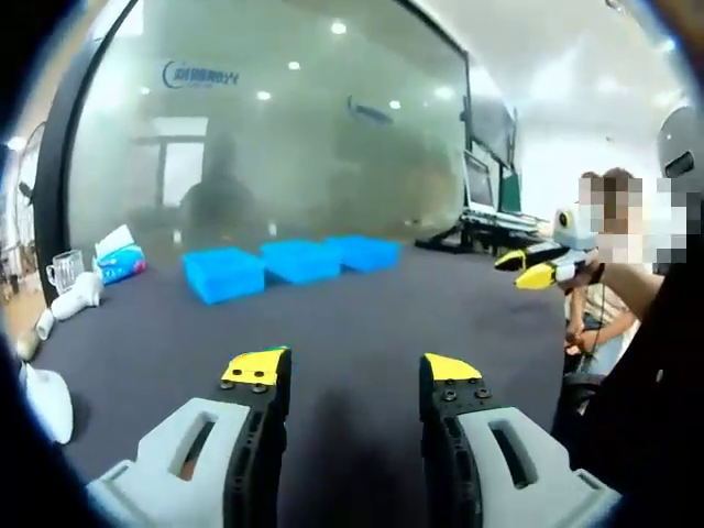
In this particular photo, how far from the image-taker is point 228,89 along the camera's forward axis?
1.476 feet

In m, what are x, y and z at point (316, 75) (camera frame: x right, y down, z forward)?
(-0.147, -0.622, 0.605)

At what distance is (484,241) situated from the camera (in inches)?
30.99

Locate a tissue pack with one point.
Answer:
(119, 262)

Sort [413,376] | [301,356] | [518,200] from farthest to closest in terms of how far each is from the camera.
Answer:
[518,200], [301,356], [413,376]

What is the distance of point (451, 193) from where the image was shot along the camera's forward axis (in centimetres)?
125.0

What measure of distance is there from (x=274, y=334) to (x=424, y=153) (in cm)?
105.9

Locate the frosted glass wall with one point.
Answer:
(275, 132)

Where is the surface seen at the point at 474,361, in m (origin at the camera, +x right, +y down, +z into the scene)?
(0.121, 0.108, 0.206)

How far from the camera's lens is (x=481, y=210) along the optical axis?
0.790 meters

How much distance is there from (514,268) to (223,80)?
2.713 ft

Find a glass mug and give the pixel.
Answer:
(64, 271)

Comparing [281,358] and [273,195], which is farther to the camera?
[273,195]

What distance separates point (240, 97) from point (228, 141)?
0.144 meters

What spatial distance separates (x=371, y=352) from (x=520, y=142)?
2.526m

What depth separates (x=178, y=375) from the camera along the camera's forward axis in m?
0.155

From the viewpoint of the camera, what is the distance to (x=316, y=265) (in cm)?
43.8

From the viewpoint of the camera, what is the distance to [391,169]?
35.59 inches

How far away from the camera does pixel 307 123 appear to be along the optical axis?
2.097 feet

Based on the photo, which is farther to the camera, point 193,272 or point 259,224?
point 259,224
